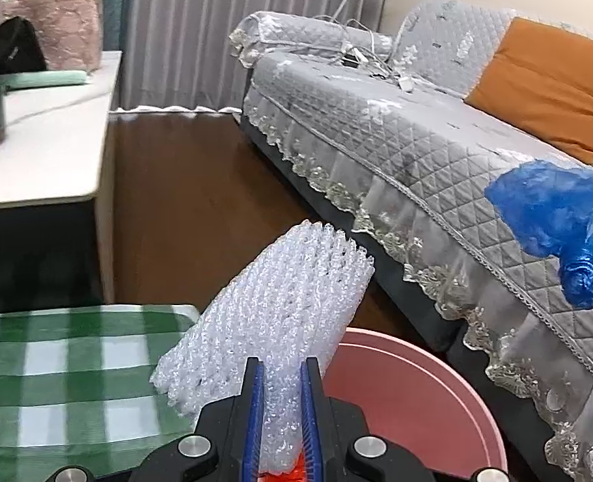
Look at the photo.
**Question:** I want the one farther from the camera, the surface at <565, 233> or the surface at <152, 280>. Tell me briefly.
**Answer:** The surface at <152, 280> is deeper.

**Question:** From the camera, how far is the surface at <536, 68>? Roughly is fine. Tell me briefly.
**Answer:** Close to 965 millimetres.

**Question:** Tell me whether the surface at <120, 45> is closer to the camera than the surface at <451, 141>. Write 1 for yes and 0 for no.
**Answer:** 0

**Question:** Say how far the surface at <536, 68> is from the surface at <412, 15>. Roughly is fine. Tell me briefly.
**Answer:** I get 876 millimetres.

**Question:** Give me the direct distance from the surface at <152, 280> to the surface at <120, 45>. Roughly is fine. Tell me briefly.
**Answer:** 1527 millimetres

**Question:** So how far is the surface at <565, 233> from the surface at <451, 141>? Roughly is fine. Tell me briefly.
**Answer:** My estimate is 535 millimetres.

